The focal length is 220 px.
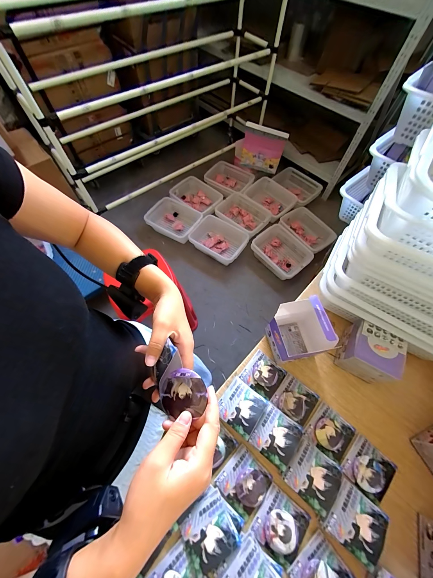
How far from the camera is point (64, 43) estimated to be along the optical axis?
121.7cm

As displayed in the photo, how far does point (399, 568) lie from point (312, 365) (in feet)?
1.141

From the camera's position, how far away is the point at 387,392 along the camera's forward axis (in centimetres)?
51.3

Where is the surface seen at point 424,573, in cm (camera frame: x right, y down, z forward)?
(34.5, 47.1, 36.7)

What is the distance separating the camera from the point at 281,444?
0.422 m

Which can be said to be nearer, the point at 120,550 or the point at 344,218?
the point at 120,550

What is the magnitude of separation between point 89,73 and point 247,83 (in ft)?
3.631

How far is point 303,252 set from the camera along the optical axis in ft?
4.866

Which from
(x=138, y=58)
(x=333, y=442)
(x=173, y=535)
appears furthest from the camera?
(x=138, y=58)

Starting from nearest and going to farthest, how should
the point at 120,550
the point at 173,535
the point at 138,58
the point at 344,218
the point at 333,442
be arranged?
the point at 120,550
the point at 173,535
the point at 333,442
the point at 344,218
the point at 138,58

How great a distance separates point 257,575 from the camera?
0.348 m

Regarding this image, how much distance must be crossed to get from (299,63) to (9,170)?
7.926ft

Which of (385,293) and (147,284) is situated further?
(385,293)

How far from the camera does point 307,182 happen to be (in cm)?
180.0

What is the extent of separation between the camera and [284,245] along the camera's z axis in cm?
151.7

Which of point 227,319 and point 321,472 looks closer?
point 321,472

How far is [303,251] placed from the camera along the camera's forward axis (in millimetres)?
1481

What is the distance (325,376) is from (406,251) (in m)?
0.313

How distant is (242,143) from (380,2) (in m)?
0.883

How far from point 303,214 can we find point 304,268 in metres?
0.456

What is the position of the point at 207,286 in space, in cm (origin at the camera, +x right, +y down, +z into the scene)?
(-5.9, -1.6, 142.0)

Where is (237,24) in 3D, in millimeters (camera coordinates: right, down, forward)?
(153, -1967, 1652)

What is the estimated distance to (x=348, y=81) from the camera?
133.0 cm
